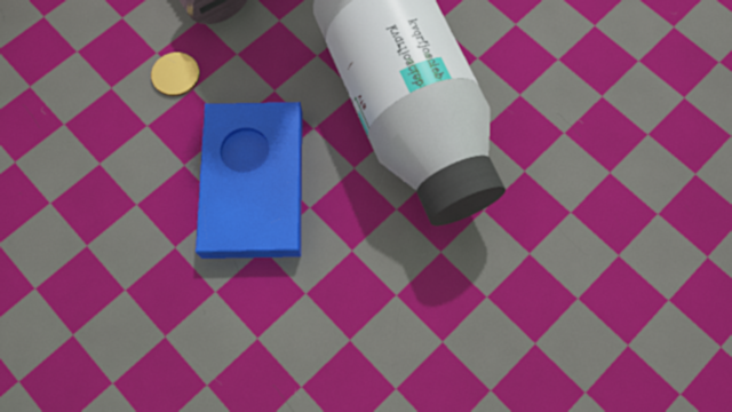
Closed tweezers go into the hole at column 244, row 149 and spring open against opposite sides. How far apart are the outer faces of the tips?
2 cm

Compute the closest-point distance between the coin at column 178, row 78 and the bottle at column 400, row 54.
6 cm

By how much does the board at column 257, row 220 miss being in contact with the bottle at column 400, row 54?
2 cm

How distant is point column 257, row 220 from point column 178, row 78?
8 cm

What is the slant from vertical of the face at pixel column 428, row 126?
59°

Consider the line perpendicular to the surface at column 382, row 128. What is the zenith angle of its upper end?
59°

